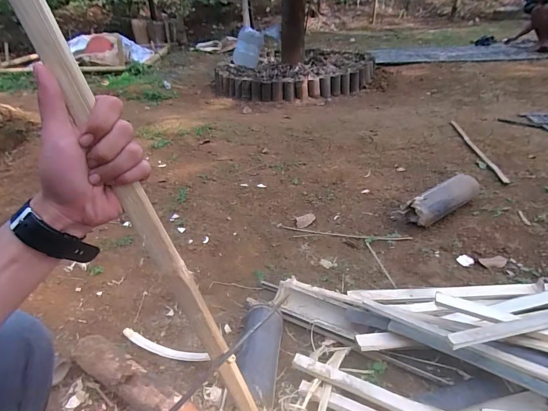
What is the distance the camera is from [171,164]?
65.87 inches

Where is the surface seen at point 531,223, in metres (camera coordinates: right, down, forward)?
(0.882, 0.062, 1.198)

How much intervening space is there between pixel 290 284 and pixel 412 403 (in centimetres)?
39.9

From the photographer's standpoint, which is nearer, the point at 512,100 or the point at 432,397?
the point at 432,397

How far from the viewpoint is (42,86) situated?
0.842ft

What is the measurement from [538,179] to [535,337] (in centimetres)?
102.4

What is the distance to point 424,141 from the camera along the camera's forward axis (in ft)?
6.122

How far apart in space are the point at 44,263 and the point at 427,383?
0.751 m

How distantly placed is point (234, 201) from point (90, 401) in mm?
869

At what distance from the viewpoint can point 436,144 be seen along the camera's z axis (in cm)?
184.4

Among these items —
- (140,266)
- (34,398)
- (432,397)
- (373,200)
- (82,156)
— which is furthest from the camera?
(373,200)

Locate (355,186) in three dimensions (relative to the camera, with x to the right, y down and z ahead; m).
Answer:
(0.349, -0.080, 1.474)

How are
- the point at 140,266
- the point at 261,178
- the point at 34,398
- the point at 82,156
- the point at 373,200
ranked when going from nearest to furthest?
the point at 82,156 → the point at 34,398 → the point at 140,266 → the point at 373,200 → the point at 261,178

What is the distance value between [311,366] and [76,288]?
2.308 feet

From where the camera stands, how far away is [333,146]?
1.928 meters

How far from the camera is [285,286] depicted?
926 mm

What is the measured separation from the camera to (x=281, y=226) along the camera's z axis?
4.100 feet

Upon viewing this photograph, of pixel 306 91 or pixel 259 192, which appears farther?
pixel 306 91

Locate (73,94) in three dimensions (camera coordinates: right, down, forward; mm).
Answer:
(-162, -89, 269)

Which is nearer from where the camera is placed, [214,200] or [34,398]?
[34,398]

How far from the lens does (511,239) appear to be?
1.145 m

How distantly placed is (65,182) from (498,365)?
78.4 cm

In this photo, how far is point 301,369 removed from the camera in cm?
72.1
